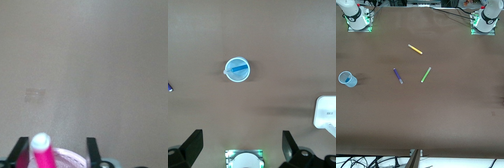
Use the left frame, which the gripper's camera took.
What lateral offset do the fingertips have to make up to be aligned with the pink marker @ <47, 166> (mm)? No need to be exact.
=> Left by 7 mm
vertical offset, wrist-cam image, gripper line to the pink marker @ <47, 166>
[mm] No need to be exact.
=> Down by 13 mm
